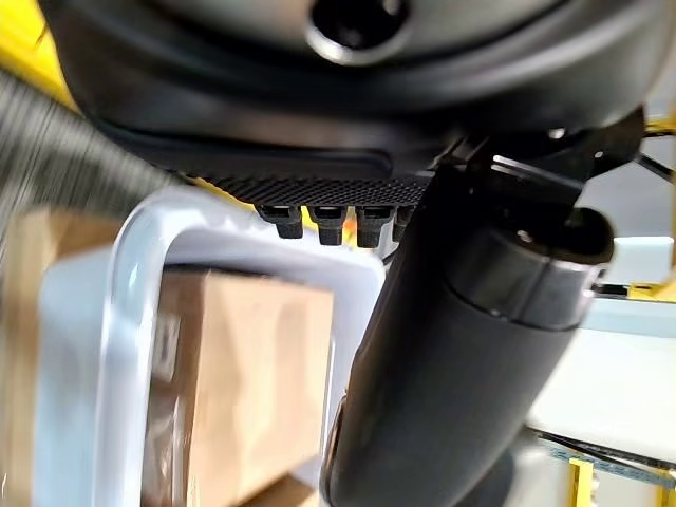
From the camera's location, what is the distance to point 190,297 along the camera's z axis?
0.342m

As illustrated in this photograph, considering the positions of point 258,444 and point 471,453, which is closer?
point 471,453

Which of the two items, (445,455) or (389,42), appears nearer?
(389,42)

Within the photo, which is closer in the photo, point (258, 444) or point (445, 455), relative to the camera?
point (445, 455)

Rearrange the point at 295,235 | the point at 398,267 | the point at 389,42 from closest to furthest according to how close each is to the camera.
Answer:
the point at 389,42 < the point at 398,267 < the point at 295,235

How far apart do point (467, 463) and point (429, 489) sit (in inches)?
0.50

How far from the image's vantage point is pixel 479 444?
0.063m

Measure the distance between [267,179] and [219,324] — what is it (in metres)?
0.326

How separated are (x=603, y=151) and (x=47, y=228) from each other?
0.552m

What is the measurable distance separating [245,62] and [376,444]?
0.238ft

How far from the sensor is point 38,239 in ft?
1.331

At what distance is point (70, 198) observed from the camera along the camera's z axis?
0.515 m

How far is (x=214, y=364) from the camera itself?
35.9 centimetres

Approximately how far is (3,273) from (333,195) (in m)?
0.619

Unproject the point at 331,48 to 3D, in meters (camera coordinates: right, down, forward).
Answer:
(-0.003, -0.027, 0.039)

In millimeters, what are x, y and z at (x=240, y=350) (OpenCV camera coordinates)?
(-136, 100, 385)

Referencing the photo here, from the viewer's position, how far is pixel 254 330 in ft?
1.306

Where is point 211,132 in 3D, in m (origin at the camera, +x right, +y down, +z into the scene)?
(-0.022, -0.021, 0.049)

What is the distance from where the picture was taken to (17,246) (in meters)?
0.434

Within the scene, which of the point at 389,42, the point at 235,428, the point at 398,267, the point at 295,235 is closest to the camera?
the point at 389,42

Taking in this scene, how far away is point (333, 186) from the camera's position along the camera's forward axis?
7.9 cm

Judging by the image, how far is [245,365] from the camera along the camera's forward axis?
39.6 centimetres
